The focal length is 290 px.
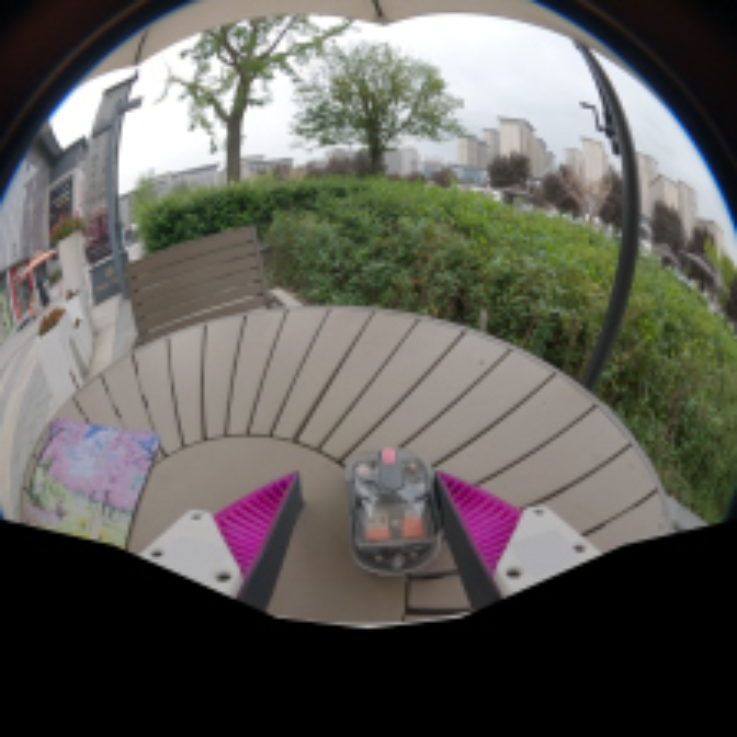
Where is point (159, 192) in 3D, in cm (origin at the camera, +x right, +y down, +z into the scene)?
(-374.6, -313.0, 328.8)

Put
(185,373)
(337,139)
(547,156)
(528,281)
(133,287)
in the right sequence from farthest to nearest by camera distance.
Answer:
(337,139) → (547,156) → (528,281) → (133,287) → (185,373)

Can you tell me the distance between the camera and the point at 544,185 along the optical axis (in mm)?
4109

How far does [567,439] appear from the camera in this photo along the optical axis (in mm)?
236

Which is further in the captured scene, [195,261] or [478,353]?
[195,261]

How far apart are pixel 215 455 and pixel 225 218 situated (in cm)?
345.7

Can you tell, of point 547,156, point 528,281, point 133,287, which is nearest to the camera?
point 133,287

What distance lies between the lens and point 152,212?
6.734ft

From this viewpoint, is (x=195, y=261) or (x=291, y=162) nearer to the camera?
(x=195, y=261)

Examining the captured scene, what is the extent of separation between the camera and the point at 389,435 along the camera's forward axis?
0.254 metres

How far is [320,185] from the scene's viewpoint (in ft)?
10.760

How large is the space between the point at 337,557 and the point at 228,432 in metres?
0.159

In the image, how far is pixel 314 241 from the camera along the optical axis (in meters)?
2.251

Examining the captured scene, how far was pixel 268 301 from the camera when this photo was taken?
37.43 inches

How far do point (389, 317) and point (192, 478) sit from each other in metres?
0.358

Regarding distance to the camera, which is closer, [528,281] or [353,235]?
[528,281]

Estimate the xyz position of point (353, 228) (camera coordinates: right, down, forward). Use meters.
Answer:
(-0.139, -1.269, 2.423)

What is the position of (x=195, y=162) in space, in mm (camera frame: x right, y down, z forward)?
(-3167, -3742, 3444)

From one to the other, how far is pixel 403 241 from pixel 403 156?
17.525 feet

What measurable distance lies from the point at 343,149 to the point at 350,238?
461.0 centimetres

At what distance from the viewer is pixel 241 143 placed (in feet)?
11.456

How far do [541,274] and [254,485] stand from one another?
1.519m

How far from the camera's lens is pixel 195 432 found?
0.811ft
